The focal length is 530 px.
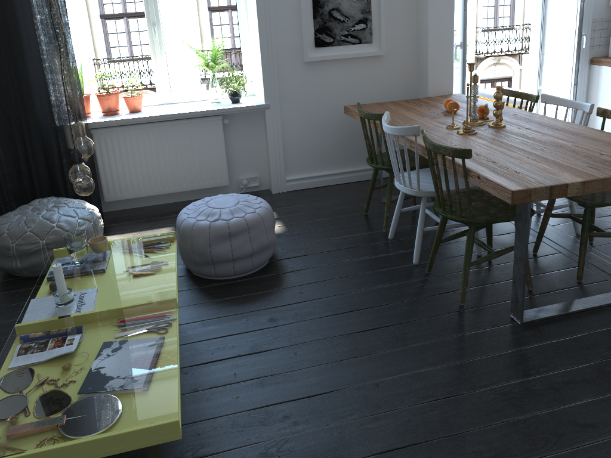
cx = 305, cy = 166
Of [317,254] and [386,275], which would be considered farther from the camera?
[317,254]

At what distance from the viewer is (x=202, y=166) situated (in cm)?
428

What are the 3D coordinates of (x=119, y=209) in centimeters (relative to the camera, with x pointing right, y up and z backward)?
(-152, -35, -431)

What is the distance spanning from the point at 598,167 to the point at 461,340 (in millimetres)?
989

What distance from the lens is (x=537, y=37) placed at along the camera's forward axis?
17.0 feet

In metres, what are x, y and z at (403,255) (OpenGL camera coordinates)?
(0.60, -0.54, -3.21)

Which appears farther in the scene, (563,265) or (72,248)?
(563,265)

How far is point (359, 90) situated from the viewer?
14.5 feet

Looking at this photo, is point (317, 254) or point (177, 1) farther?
point (177, 1)

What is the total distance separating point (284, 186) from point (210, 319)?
191cm

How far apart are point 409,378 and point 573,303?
3.29 feet

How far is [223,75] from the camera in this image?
4.59m

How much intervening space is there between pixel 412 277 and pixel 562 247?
38.8 inches

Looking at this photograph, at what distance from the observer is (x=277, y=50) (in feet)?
13.7

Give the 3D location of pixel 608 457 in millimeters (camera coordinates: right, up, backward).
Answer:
(997, -958, -1730)

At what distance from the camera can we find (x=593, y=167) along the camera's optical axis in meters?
2.37

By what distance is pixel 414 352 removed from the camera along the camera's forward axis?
7.59ft

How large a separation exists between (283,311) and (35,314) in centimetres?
946

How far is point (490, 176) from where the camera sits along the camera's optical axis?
232 centimetres

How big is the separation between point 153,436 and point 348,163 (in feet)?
10.8

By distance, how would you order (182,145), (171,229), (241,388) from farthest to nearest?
(182,145), (171,229), (241,388)

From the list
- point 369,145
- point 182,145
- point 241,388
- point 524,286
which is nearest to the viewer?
point 241,388

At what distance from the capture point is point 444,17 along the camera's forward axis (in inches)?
166
